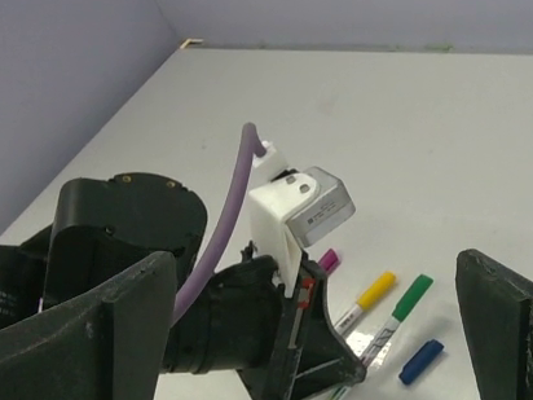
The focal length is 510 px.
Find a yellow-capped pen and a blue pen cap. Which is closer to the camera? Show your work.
Yellow-capped pen: at (386, 281), depth ≈ 45.0 cm
Blue pen cap: at (430, 350), depth ≈ 39.7 cm
Comparison: 39.7 < 45.0
Answer: blue pen cap
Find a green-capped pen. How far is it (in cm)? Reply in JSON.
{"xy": [421, 284], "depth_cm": 39.5}
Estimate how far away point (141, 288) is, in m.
0.121
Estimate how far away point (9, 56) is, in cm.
70.2
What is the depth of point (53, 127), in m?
0.772
